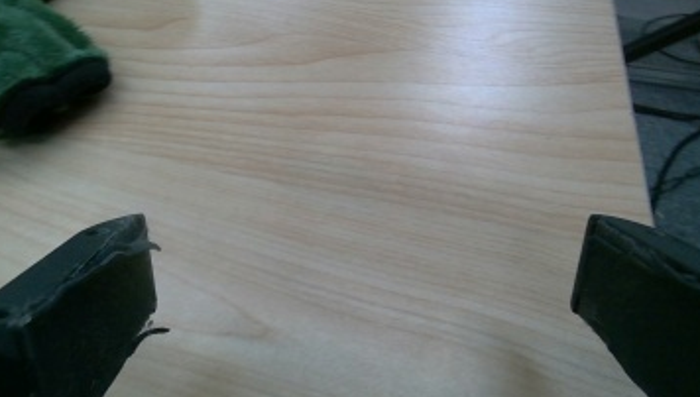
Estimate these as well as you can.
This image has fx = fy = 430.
Input: In three-dimensional space, how far apart are the point at (291,152) and the point at (233,103)? Round it.
Output: Approximately 4cm
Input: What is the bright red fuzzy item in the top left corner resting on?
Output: It's green, not red, and it's on the table.
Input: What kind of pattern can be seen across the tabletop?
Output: It has a pale wood-grain pattern of wavy lines.
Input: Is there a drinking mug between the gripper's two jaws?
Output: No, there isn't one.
Input: If you stretched a string from the point at (0,61) straight to the point at (313,97), how long would it be? Round it.
Output: Approximately 11cm
Input: The point at (233,103) vs the point at (575,209): how much deeper into the scene is the first? Round it.
Output: Approximately 3cm
Input: What is the distance between the camera and the point at (0,61)? Round it.
Output: Approximately 14cm
